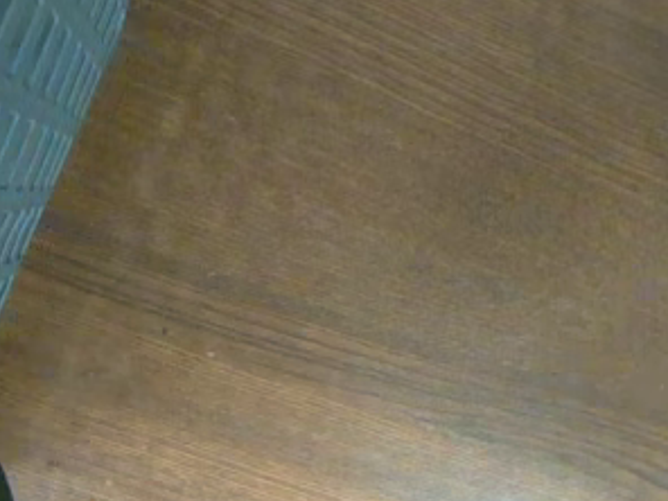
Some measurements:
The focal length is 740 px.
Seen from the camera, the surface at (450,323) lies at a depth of 44 centimeters.
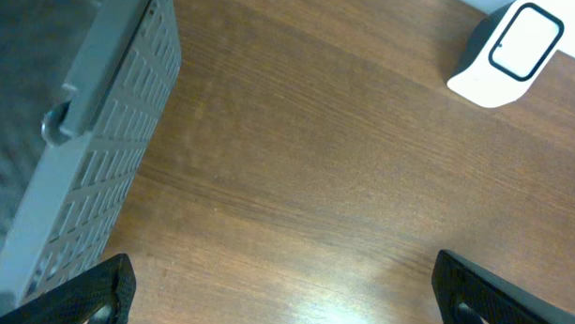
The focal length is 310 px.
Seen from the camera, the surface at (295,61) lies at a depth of 44 centimeters.
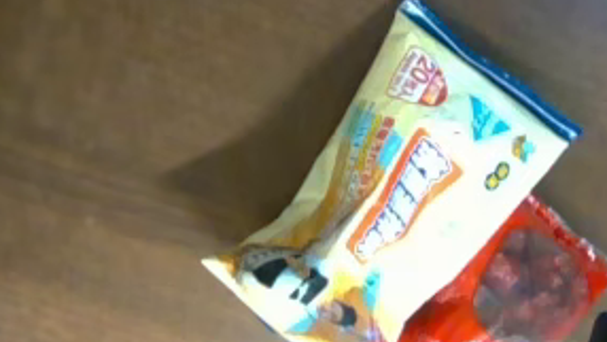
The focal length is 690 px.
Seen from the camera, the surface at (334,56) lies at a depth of 44 centimeters.
